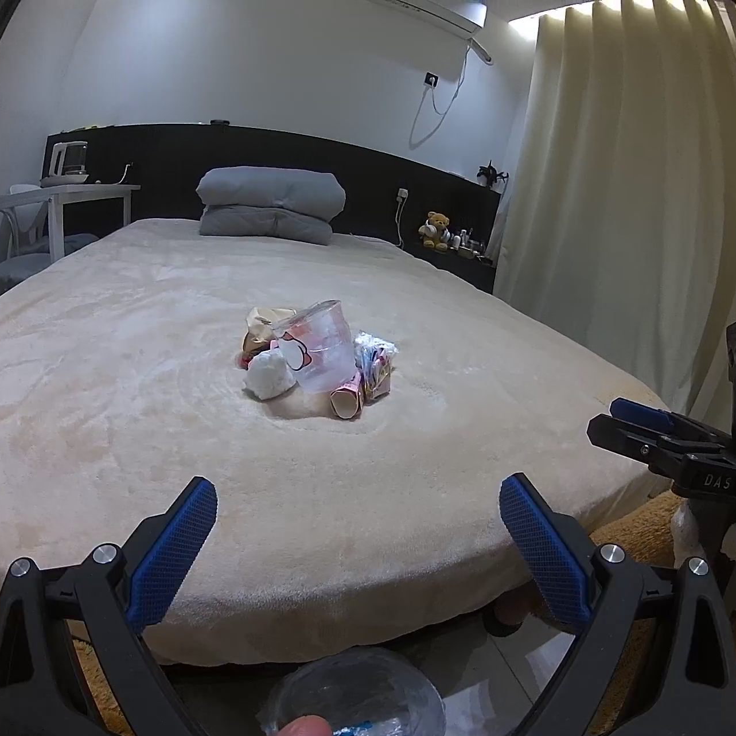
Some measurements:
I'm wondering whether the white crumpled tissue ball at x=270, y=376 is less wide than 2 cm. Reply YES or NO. NO.
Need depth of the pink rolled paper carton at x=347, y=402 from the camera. 0.339 m.
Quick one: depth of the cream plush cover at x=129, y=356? 0.351 m.
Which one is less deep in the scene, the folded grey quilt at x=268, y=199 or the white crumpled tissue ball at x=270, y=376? The white crumpled tissue ball.
